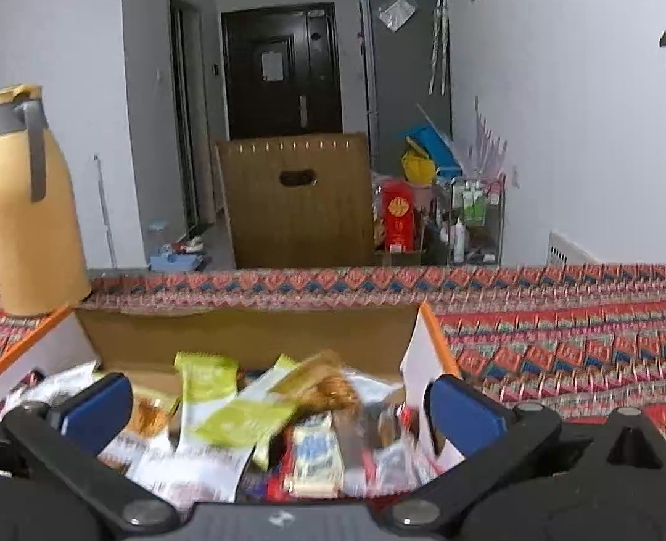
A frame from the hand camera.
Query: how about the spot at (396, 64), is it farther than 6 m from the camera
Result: no
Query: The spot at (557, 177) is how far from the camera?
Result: ~1.37 m
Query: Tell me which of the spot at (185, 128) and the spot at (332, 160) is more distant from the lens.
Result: the spot at (185, 128)
